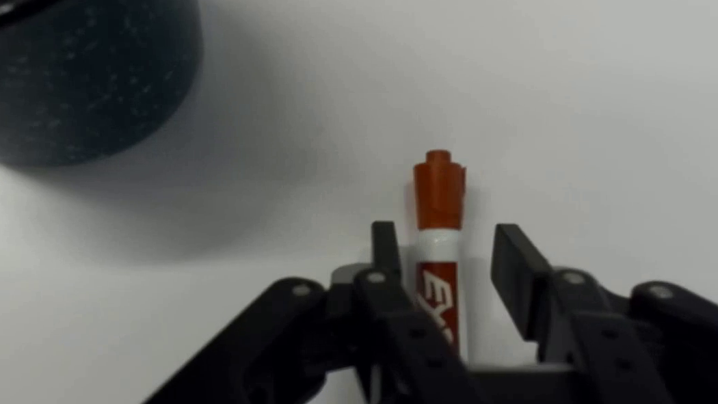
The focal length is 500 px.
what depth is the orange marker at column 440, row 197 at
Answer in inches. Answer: 7.1 inches
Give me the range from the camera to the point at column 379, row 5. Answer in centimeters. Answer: 20.8 centimeters
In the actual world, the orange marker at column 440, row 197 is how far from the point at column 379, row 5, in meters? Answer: 0.087 meters
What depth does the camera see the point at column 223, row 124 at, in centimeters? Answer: 18.6 centimeters
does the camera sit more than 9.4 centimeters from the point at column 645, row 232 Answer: Yes
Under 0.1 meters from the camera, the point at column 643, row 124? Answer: No
